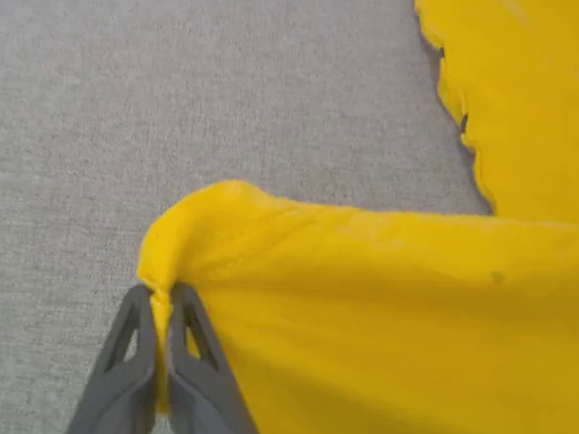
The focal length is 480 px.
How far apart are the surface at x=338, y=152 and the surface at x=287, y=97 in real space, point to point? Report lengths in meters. 0.036 meters.
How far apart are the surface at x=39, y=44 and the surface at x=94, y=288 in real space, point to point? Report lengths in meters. 0.136 meters.
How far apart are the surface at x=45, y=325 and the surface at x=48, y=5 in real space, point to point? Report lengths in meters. 0.182 meters.
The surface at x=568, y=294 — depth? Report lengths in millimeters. 141 millimeters.
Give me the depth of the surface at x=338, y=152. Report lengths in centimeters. 19.6 centimeters.
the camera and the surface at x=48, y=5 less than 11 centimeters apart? No.
